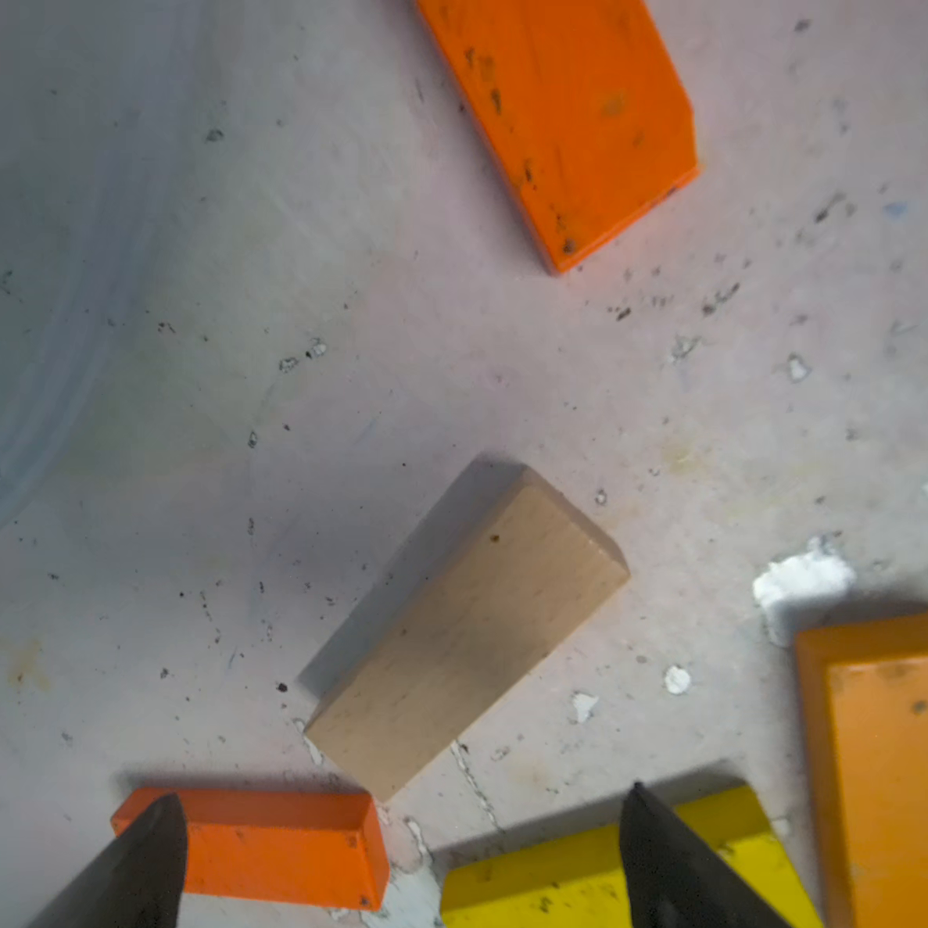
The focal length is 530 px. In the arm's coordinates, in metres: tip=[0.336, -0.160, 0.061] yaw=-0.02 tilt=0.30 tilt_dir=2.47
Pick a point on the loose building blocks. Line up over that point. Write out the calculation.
Loose building blocks: pixel (277, 843)
Spot straight below the gripper: (438, 678)
Gap right in the picture ≈ -0.049 m
Gap up in the picture ≈ -0.063 m
Picture right, in the arm's axes = (cos(yaw), sin(yaw)) = (cos(-0.02), sin(-0.02)) = (1.000, -0.020)
Picture up, in the arm's axes = (-sin(yaw), cos(yaw)) = (0.020, 1.000)
Move = gap right · picture right + gap up · picture up = -0.049 · (1.000, -0.020) + (-0.063) · (0.020, 1.000) = (-0.050, -0.062) m
New position = tip + move = (0.336, -0.160) + (-0.050, -0.062) = (0.286, -0.222) m
Length of the move = √((-0.050)² + (-0.062)²) = 0.080 m
Lined up to begin with (within 0.02 m)? 0.080 ≥ 0.02, so no
